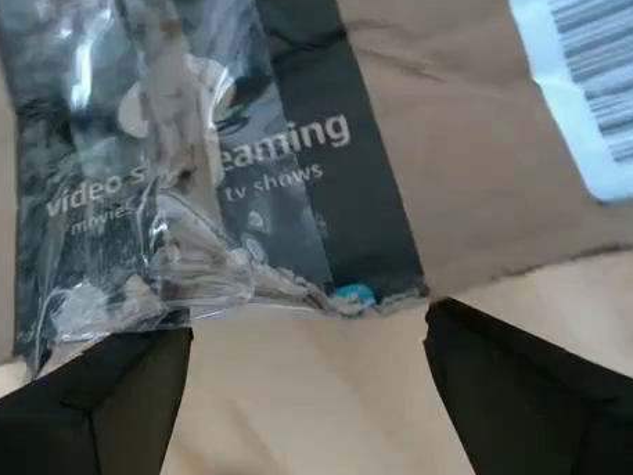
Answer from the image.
<question>Quick one: depth of the surface at (316, 438)? (in inches)</question>
<answer>7.6</answer>
<question>I'd like the distance from the camera to the surface at (335, 442). (in inches)</question>
<answer>7.6</answer>
<question>The surface at (486, 463) is how far from the camera? (in inches)</question>
<answer>3.3</answer>
<question>In the actual world, the surface at (317, 331) is how far from the surface at (510, 364)? (in inches)</question>
<answer>4.7</answer>
<question>distance camera the surface at (317, 331)
(in inches)</question>
<answer>7.5</answer>
<question>please estimate depth for the surface at (510, 364)
(in inches)</question>
<answer>3.0</answer>
<question>Depth of the surface at (499, 356) from the viewer? (in inches)</question>
<answer>3.1</answer>
